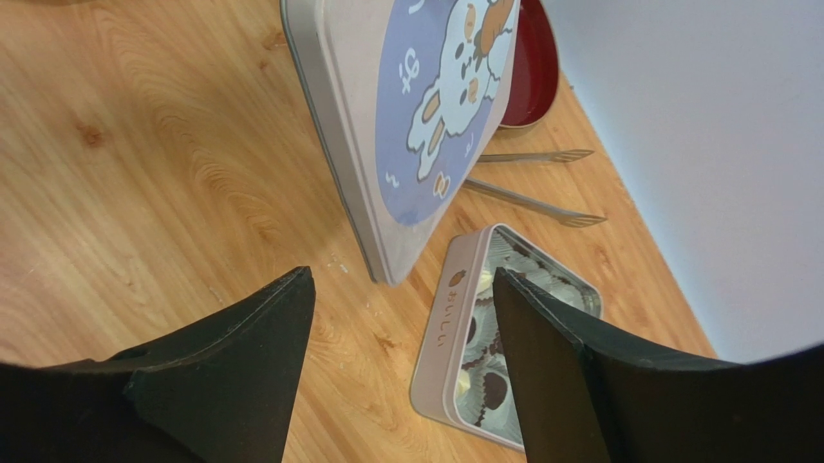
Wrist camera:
<question>gripper pushed 14 centimetres where it points... still short of the lid?</question>
<answer>no</answer>
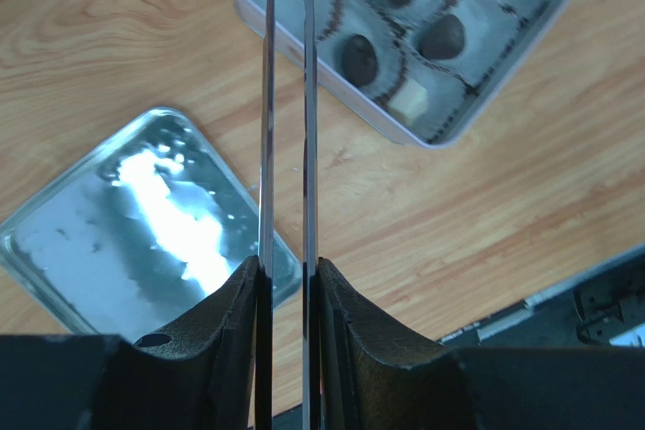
<question>gripper pushed 25 centimetres where it points... still short of the tray at (132, 236)?</question>
<answer>no</answer>
